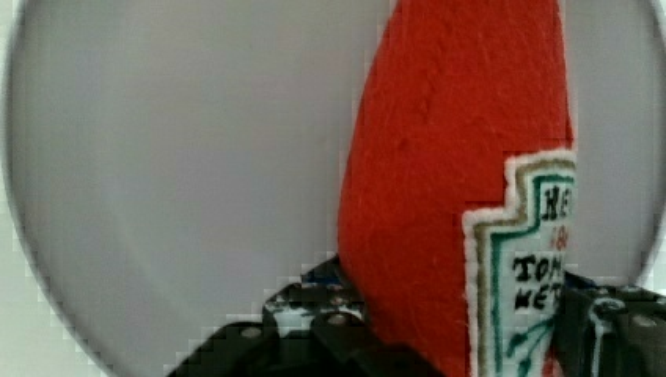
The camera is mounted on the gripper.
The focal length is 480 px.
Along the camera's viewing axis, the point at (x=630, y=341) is 10.2 cm out.
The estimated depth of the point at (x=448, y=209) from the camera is 12.3 cm.
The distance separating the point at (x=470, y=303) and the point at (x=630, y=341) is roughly 3.6 cm.
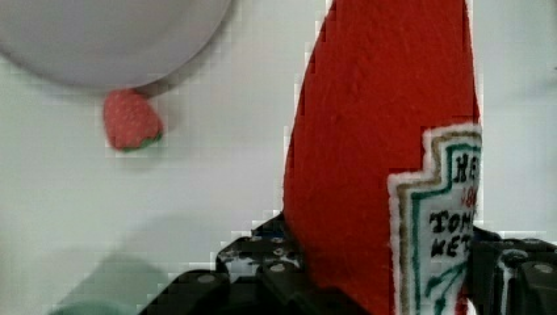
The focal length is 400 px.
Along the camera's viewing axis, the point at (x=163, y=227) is 34.6 cm out.
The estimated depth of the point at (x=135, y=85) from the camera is 34.8 cm.
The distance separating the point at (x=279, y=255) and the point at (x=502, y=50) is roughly 33.0 cm.
